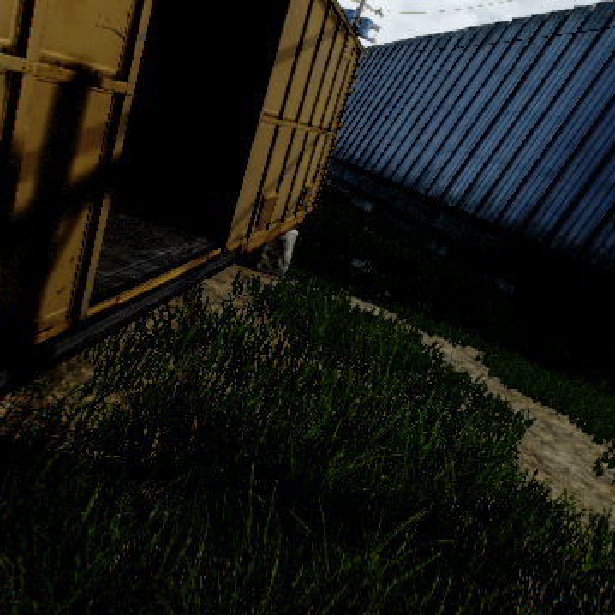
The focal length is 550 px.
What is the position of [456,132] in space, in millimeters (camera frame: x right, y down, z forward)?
(6997, -8213, 24441)

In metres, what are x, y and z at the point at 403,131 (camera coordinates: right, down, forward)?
(5.45, -9.99, 29.63)

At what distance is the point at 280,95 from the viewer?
6.09 m

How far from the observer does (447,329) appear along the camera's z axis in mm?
10091

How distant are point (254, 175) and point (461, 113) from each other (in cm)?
2144

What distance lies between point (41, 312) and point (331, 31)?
19.5 ft

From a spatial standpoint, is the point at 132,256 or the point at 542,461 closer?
the point at 132,256

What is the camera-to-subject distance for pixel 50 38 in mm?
2468

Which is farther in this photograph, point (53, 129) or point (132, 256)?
point (132, 256)

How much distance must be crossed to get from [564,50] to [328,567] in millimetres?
23021

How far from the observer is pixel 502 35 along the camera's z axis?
25083 millimetres

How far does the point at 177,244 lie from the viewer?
5413mm

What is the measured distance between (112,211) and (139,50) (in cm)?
301

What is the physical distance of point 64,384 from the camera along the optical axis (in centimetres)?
433

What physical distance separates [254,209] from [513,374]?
503 cm

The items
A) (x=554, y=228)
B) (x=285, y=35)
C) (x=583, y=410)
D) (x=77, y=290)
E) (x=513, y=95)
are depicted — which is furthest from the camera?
(x=513, y=95)

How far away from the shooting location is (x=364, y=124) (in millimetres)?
35279

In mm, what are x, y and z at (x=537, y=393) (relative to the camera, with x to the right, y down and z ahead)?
(3583, 1293, 8384)

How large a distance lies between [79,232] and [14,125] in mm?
944

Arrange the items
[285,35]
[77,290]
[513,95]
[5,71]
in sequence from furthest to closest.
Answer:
[513,95]
[285,35]
[77,290]
[5,71]

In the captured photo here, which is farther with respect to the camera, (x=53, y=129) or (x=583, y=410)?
(x=583, y=410)

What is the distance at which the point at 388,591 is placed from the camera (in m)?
2.92

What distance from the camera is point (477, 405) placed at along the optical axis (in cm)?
692
